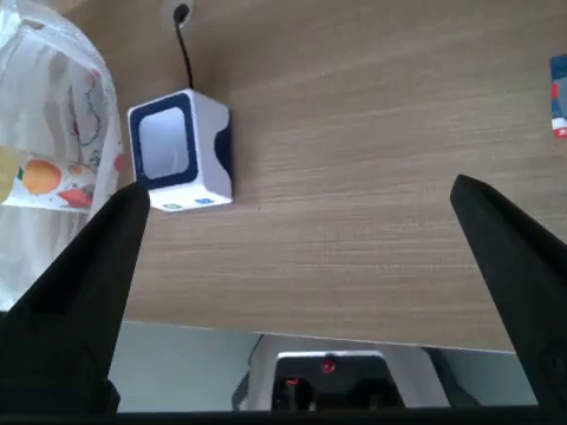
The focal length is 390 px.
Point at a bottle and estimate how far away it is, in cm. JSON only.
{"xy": [14, 177], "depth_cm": 42.0}
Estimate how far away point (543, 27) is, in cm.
30.8
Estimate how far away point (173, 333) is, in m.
1.373
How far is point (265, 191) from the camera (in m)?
0.412
